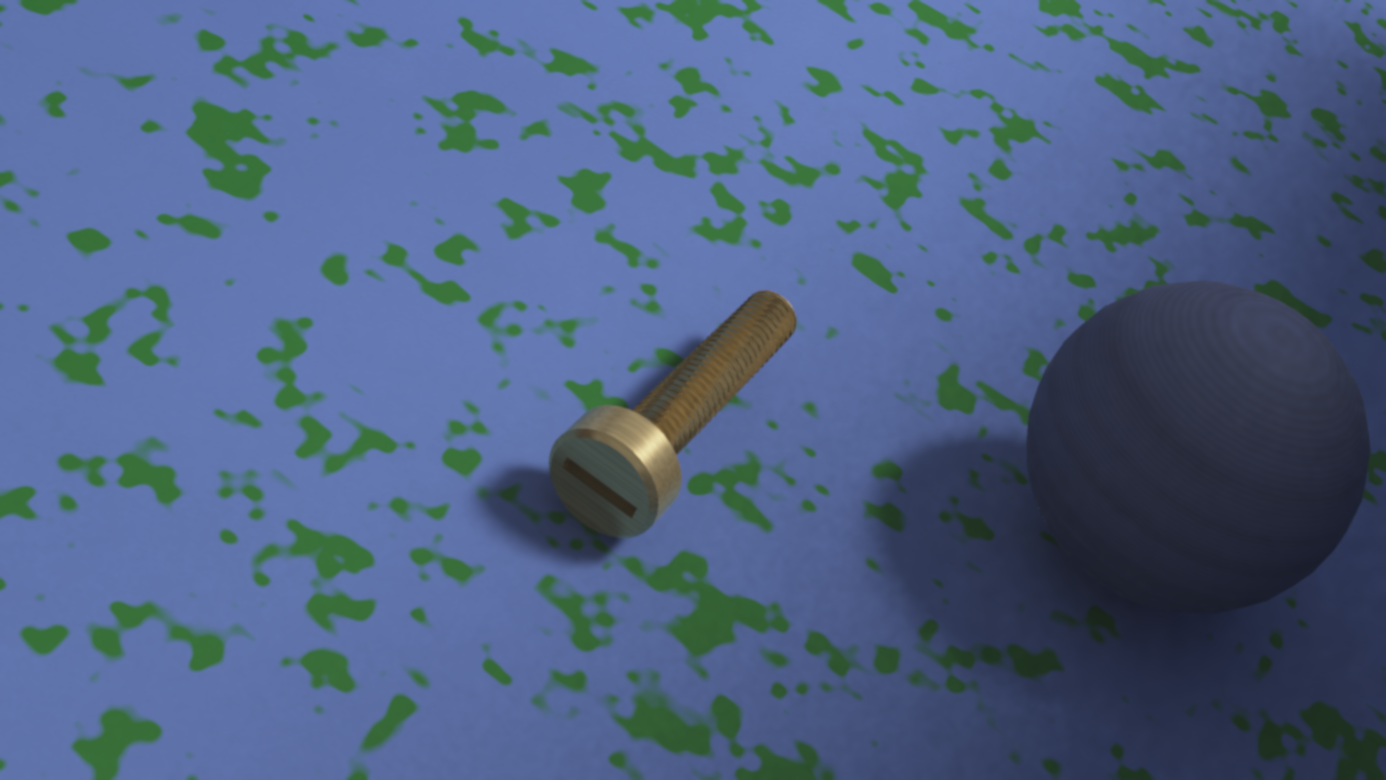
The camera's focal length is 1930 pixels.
For the ball near (1198, 447) versus the point at (742, 28), the deeper object is the point at (742, 28).
From the lens, the bolt near (641, 444) is about 22.4 centimeters away.
Relative to the camera, the point at (683, 689) sits at a depth of 22.1 centimeters.
From the lens, the point at (696, 428) is about 23.8 centimeters away.
